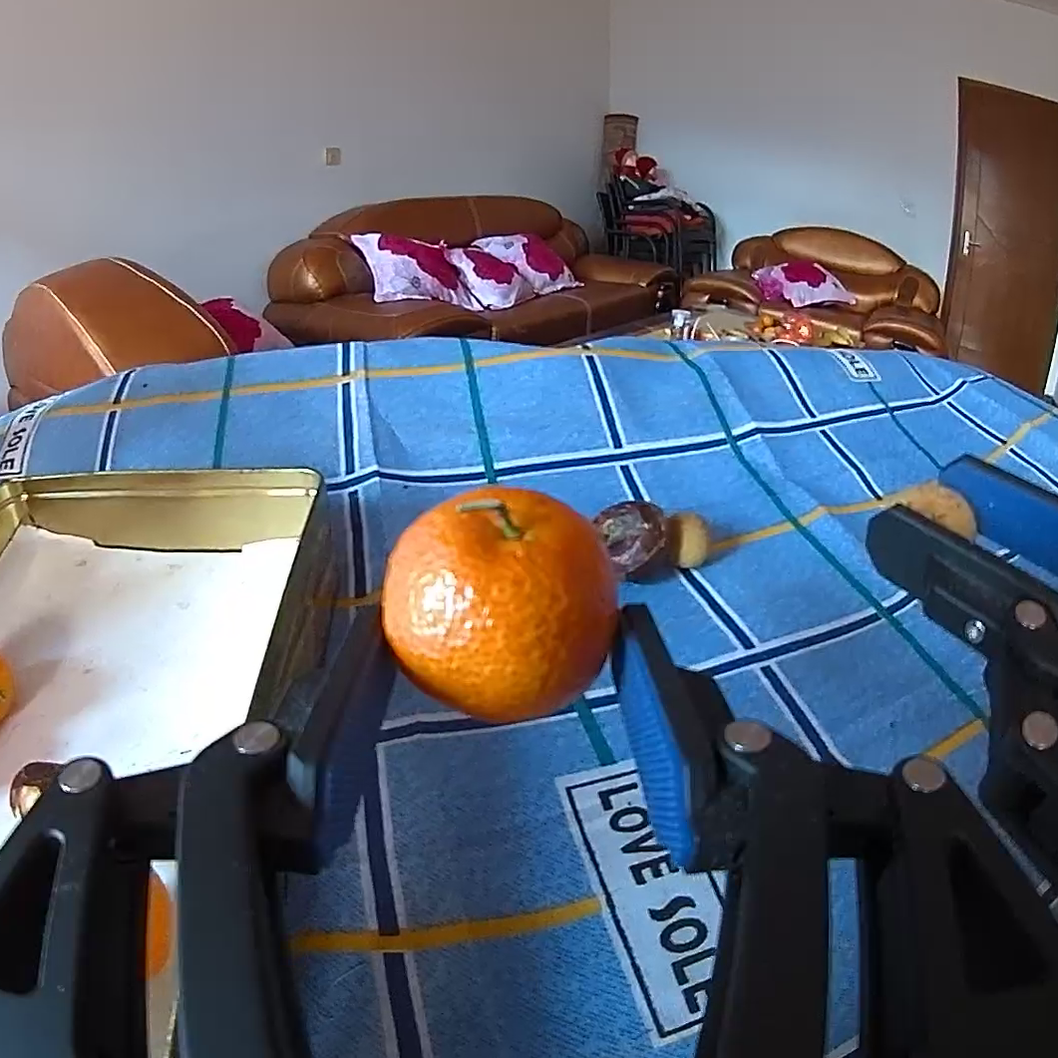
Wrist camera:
Operator: For this image, determine the depth of the gold tin.
Robot: 267 millimeters or so.
Operator: Jaw opening for the big orange?
Robot: About 43 millimeters.
Operator: Give the 3D distance separating the big orange at column 501, row 601 and the gold tin at column 160, row 488.
Robot: It comes to 240 millimeters.
Operator: Check which of the blue cloth and the big orange is farther from the camera.
Robot: Farther: the blue cloth
